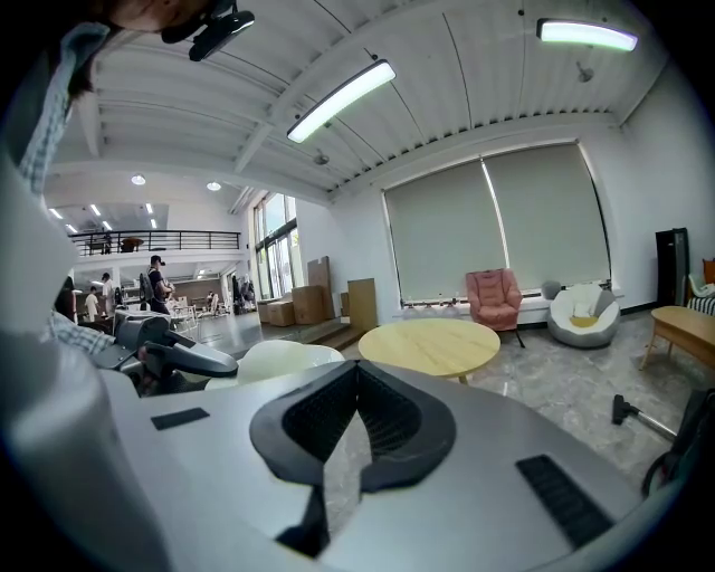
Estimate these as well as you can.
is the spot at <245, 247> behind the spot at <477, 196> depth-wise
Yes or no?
yes
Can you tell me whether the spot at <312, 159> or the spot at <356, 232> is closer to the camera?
The spot at <312, 159>, it seems.
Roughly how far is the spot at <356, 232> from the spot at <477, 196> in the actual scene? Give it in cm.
Around 208 centimeters.
